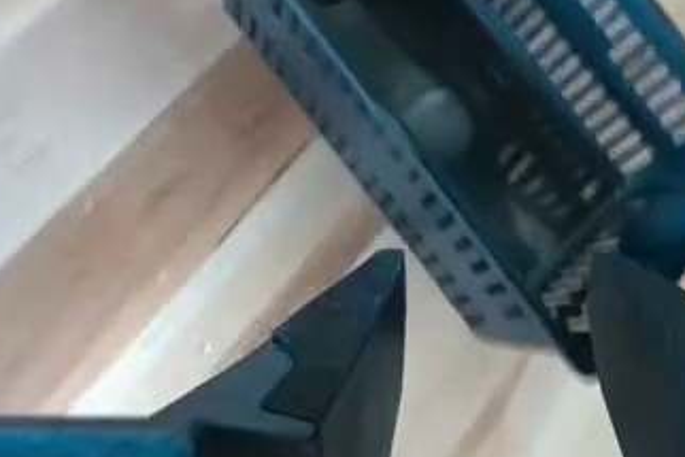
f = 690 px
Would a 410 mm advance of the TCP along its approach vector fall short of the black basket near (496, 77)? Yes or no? No
